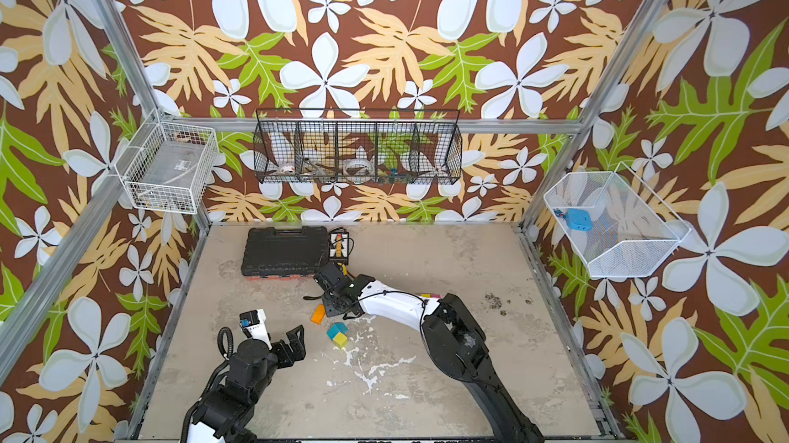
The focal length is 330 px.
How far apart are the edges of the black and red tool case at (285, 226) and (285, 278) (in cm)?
21.4
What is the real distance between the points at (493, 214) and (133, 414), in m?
1.291
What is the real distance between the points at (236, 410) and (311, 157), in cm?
71.6
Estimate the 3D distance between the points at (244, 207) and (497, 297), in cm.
91.2
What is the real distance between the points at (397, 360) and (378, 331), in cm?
9.9
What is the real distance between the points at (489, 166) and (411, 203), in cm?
27.9
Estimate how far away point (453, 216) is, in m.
1.246
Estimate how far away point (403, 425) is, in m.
0.806
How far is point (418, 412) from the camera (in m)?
0.828
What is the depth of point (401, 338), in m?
0.952
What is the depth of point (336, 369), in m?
0.892
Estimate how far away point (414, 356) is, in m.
0.915
